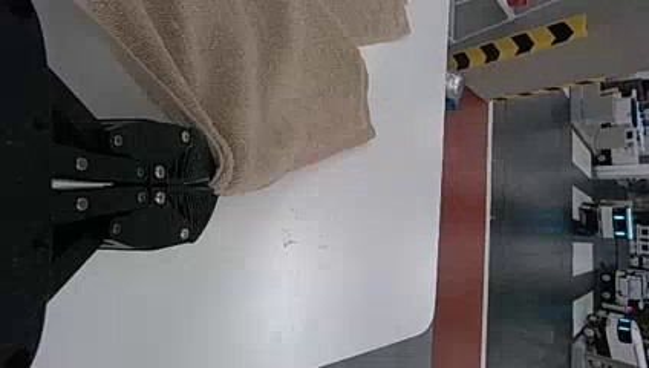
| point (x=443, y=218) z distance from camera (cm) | 239.3 |
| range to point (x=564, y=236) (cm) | 485.3 |
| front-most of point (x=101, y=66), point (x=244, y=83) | point (x=101, y=66) |
